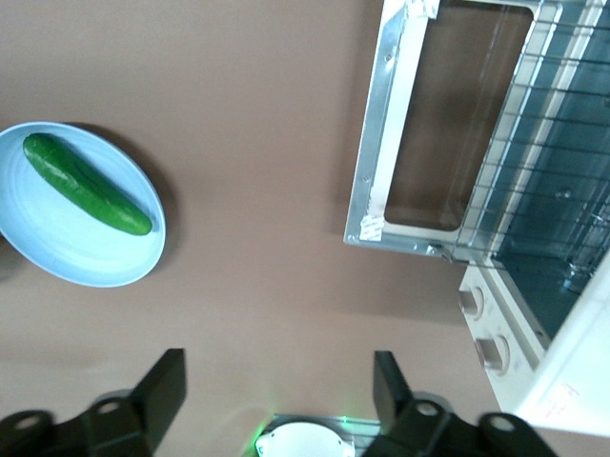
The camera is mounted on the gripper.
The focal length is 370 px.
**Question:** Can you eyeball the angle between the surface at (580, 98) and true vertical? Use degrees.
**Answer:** 88°

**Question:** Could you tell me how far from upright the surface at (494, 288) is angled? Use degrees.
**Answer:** 4°

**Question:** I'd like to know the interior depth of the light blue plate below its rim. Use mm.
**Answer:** 19 millimeters

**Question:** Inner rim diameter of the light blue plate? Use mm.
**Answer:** 209 millimeters

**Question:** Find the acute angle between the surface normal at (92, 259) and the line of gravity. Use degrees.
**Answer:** 14°

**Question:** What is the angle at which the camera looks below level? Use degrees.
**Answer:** 60°

